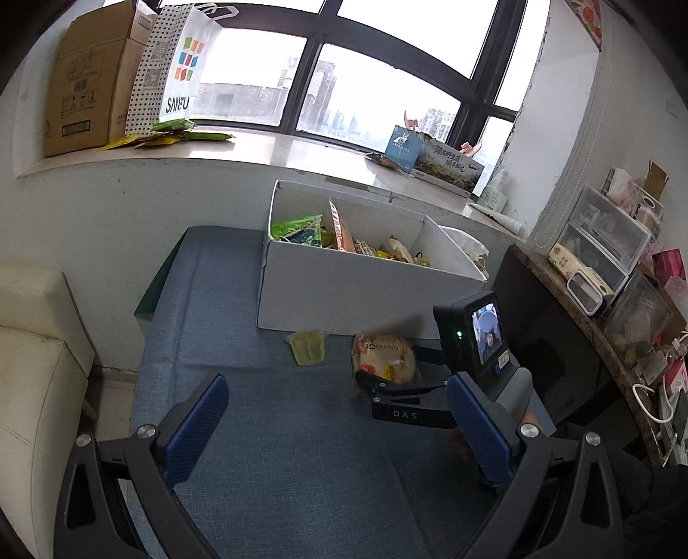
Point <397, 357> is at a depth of 30.9 cm.
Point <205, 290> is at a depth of 32.3 cm.
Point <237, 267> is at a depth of 37.8 cm.
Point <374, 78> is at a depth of 75.0 cm.
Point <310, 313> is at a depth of 30.1 cm.
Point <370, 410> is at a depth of 26.4 cm.
